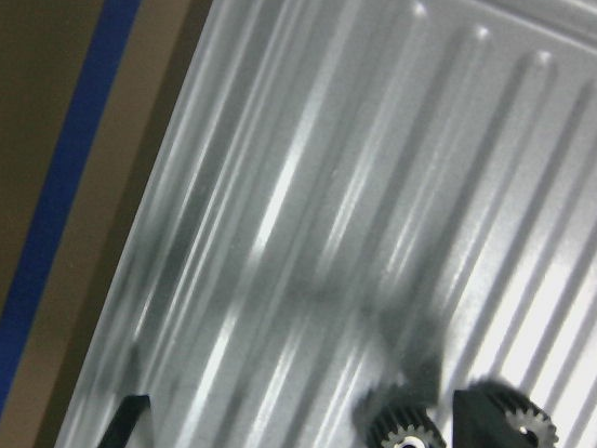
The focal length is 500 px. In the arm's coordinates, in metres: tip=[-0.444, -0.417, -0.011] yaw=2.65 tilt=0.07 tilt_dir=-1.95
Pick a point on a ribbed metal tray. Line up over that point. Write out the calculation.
Ribbed metal tray: pixel (371, 213)
Where the gripper would land: (298, 405)
Offset right in the image ≈ 0.022 m
Offset up in the image ≈ 0.061 m
Image right, in the arm's axes = (cos(yaw), sin(yaw)) = (cos(2.65), sin(2.65)) = (-0.882, 0.472)
Image up, in the arm's axes = (-sin(yaw), cos(yaw)) = (-0.472, -0.882)
Move = offset right × image right + offset up × image up = 0.022 × (-0.882, 0.472) + 0.061 × (-0.472, -0.882) = (-0.048, -0.043) m
Goal = tip + move = (-0.444, -0.417) + (-0.048, -0.043) = (-0.492, -0.460) m
Length of the move = √((-0.048)² + (-0.043)²) = 0.064 m
Lined up before moving (within 0.02 m)? 0.064 ≥ 0.02, so no
